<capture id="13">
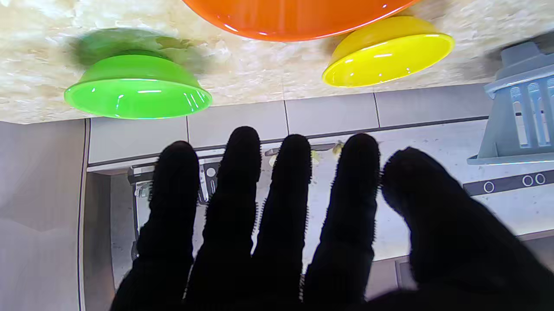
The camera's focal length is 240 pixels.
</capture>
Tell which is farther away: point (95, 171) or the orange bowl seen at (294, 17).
Of point (95, 171) and the orange bowl seen at (294, 17), the more remote from the camera is point (95, 171).
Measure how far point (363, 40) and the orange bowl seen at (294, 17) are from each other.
The straight-line distance between point (363, 40) and the orange bowl seen at (294, 17) is 10.9 centimetres.
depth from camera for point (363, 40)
The estimated depth of point (363, 40) from the camera is 25.6 centimetres.
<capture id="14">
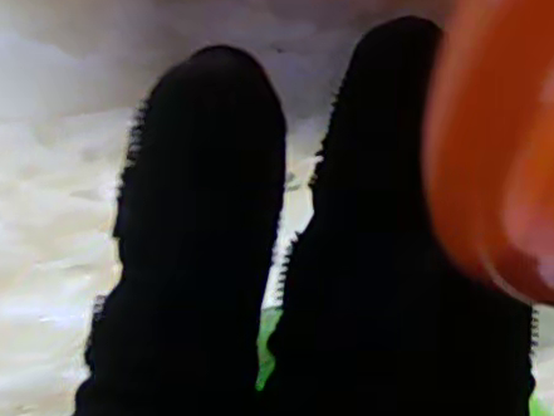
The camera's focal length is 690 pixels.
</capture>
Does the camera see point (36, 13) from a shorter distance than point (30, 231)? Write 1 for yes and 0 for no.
1
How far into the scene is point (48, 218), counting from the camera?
The camera sees point (48, 218) at a depth of 16.1 centimetres.
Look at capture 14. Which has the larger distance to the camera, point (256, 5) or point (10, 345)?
Between point (256, 5) and point (10, 345), the one lying at greater depth is point (10, 345).
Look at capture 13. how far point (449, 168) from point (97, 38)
Taking depth into account, point (449, 168) and point (97, 38) are 78.0 centimetres apart.
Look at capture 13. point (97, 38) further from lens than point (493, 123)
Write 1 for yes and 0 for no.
0
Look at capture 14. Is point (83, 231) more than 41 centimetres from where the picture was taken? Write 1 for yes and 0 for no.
0
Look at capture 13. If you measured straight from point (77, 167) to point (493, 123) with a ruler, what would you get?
Point (77, 167) and point (493, 123) are 82.7 centimetres apart.
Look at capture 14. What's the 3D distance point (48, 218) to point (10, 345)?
The distance from point (48, 218) to point (10, 345) is 7.9 centimetres.
